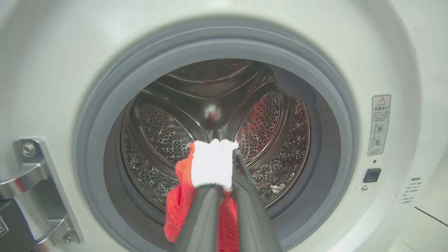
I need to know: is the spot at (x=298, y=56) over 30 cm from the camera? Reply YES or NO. NO
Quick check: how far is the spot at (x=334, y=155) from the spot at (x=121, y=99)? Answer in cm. 20.5
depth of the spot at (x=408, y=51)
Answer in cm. 14.0
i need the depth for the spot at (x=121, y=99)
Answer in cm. 12.6
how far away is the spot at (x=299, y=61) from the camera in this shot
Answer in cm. 13.0
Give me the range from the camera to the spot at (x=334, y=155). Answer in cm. 17.9
